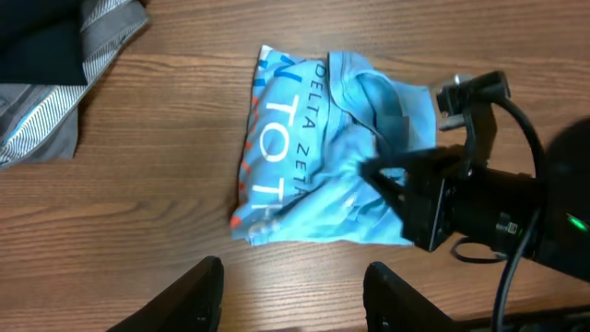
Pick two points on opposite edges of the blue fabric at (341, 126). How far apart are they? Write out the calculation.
Real size ≈ 21.3 cm
Edge pixels: (323, 242), (353, 52)
Size in pixels = sqrt((353 - 323)^2 + (242 - 52)^2) = 192 px
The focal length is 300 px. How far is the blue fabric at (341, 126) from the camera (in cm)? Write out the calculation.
Distance = focal length * real size / size in pixels = 300 * 21.3 / 192 = 33.3 cm
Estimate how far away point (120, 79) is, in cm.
31.8
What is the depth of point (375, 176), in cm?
29.9
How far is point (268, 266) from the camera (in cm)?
37.8
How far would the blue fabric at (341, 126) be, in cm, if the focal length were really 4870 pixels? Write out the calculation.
Distance = focal length * real size / size in pixels = 4870 * 21.3 / 192 = 540.3 cm
